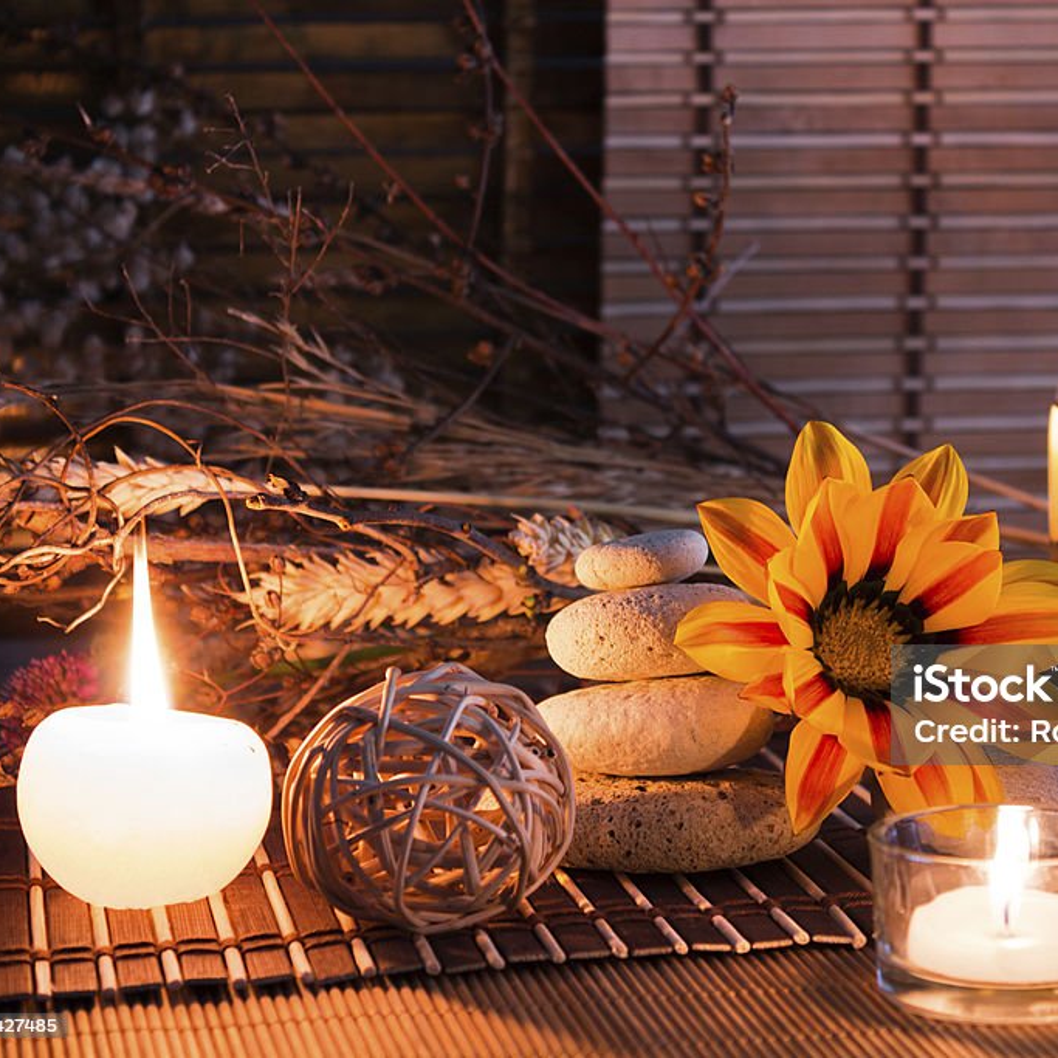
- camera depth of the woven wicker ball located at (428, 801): 55.3 cm
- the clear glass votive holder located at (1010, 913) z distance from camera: 52.9 cm
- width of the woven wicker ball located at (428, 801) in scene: 5.8 cm
